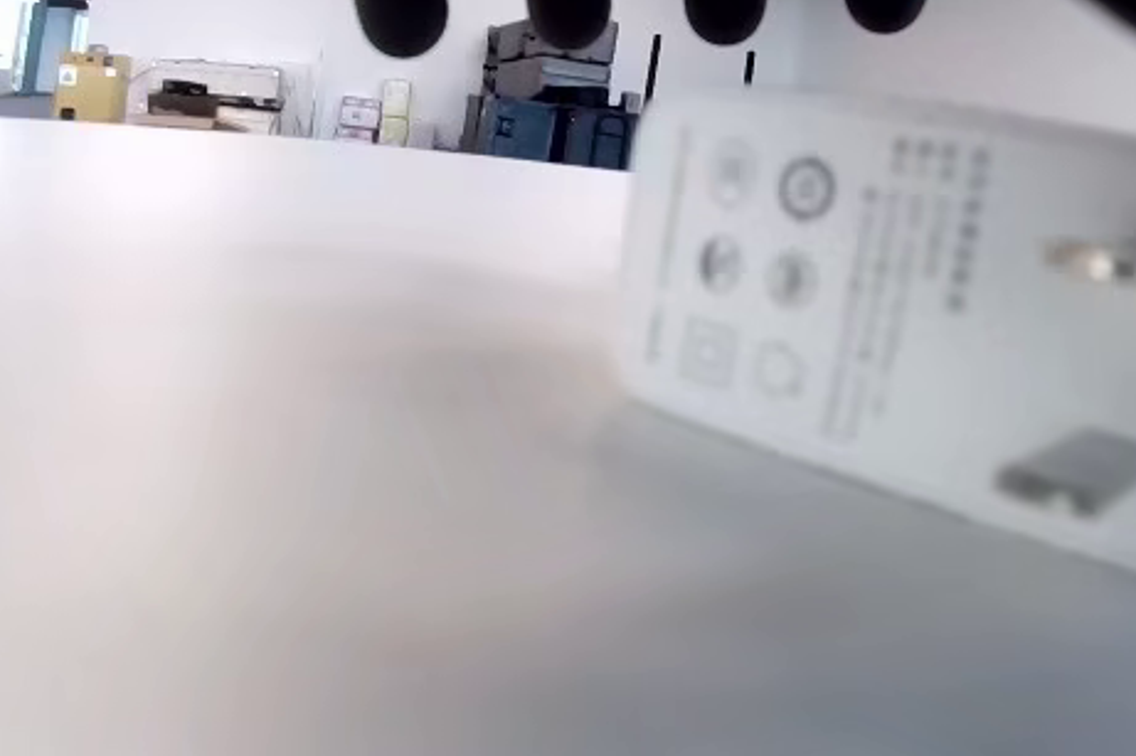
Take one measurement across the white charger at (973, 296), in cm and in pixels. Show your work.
Real size ≈ 2.5 cm
Edge pixels: (930, 500), (1011, 117)
Size in pixels = √((1011 - 930)² + (500 - 117)²) = 391 px
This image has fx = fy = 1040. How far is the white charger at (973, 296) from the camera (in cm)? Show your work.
Depth = focal length · real size / size in pixels = 1040 · 2.5 / 391 = 6.6 cm
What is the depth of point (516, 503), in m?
0.060
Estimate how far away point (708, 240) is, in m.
0.076
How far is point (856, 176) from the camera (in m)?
0.067
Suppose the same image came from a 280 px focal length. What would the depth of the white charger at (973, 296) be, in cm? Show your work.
Depth = focal length · real size / size in pixels = 280 · 2.5 / 391 = 1.8 cm
